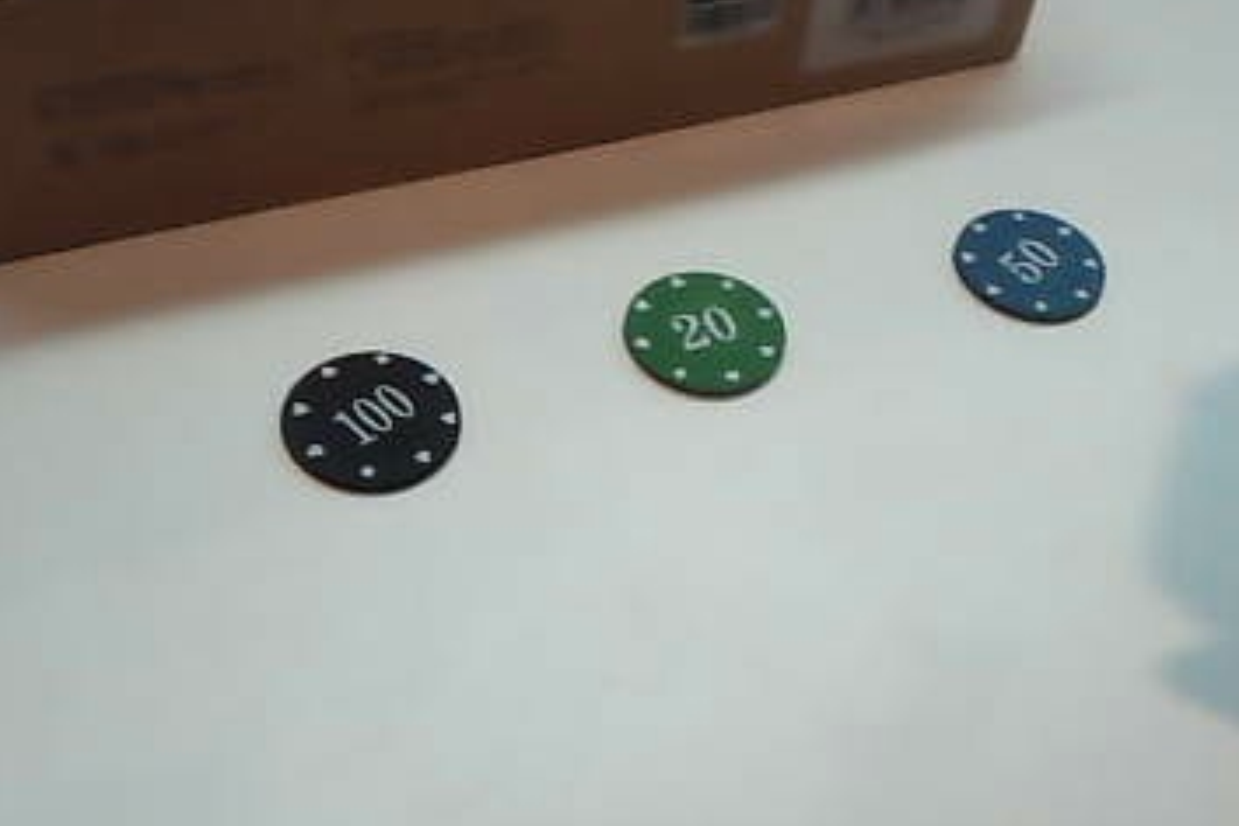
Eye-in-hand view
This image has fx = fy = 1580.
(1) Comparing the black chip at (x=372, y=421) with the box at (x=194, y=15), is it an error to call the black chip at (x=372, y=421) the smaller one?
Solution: no
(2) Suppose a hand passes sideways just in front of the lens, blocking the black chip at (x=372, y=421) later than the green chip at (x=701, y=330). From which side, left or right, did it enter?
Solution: right
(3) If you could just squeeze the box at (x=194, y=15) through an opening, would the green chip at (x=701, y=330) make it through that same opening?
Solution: yes
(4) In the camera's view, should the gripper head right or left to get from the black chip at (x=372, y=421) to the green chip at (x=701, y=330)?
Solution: right
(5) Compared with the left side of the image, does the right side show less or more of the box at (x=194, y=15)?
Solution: less
